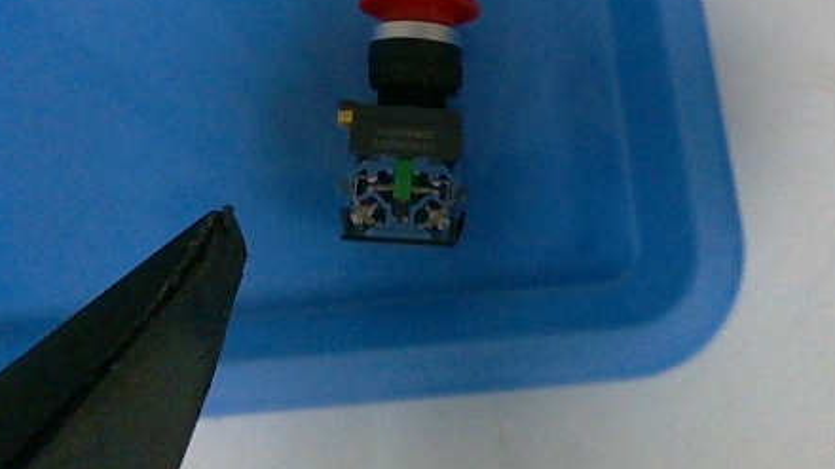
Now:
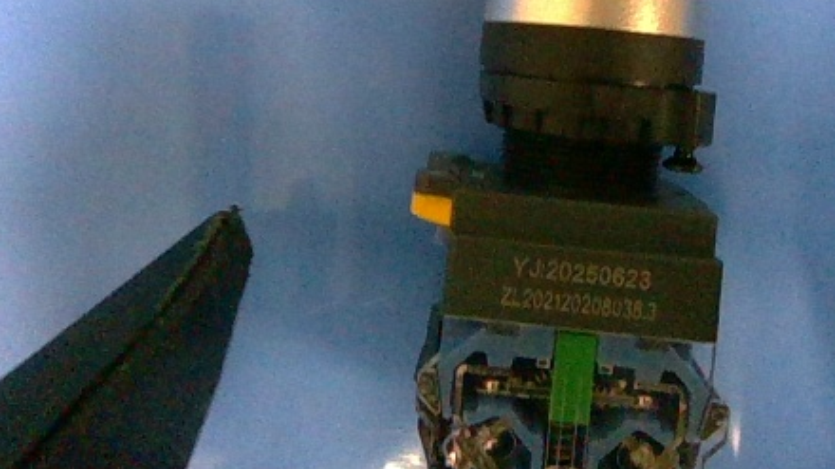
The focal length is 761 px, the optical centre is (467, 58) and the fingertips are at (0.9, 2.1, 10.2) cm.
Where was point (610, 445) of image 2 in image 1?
[419, 206]
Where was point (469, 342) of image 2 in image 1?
[360, 165]
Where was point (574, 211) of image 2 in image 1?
[402, 110]
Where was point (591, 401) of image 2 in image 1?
[410, 189]
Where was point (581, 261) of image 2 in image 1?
[405, 128]
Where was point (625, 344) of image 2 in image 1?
[423, 162]
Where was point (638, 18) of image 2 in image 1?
[430, 34]
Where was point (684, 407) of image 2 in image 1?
[449, 189]
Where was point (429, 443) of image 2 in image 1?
[344, 213]
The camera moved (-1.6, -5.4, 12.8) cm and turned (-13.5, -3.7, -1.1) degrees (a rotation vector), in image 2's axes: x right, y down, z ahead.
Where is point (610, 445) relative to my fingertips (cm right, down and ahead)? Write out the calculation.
Match in image 1: (419, 206)
Lens distortion: small
Corrected for the turn = (419, 206) rotated by (13.5, 3.7, 1.1) degrees = (468, 24)
Shift in y = 24 − 445 = -421 px
Pixels from centre = 24 − 58 = -34 px
Depth = (focal length × move down − pixels from centre × move ahead) / shift = (761 × (-5.4) − (-34) × 12.8) / (-421) = (-4109.4 − (-435.2)) / (-421) = -3674.2 / (-421) = 8.7 cm
Right of the camera = (x − centre x) × depth / focal length = (610 − 467) × 8.7 / 761 = 1.6 cm
Down from the camera = (y − centre y) × depth / focal length = (445 − 58) × 8.7 / 761 = 4.4 cm
From the fingertips = (right, down, depth) − fingertips = (1.6, 4.4, 8.7) − (0.9, 2.1, 10.2) = (0.7, 2.3, -1.5) cm
Between the fingers? maybe
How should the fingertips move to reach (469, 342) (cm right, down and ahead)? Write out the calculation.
Match in image 1: (360, 165)
Lens distortion: small
Corrected for the turn = (360, 165) rotated by (13.5, 3.7, 1.1) degrees = (410, -17)
Shift in y = -17 − 342 = -359 px
Pixels from centre = -17 − 58 = -75 px
Depth = (focal length × move down − pixels from centre × move ahead) / shift = (761 × (-5.4) − (-75) × 12.8) / (-359) = (-4109.4 − (-960)) / (-359) = -3149.4 / (-359) = 8.8 cm
Right of the camera = (x − centre x) × depth / focal length = (469 − 467) × 8.8 / 761 = 0.0 cm
Down from the camera = (y − centre y) × depth / focal length = (342 − 58) × 8.8 / 761 = 3.3 cm
From the fingertips = (right, down, depth) − fingertips = (0.0, 3.3, 8.8) − (0.9, 2.1, 10.2) = (-0.9, 1.2, -1.4) cm
Between the fingers? yes
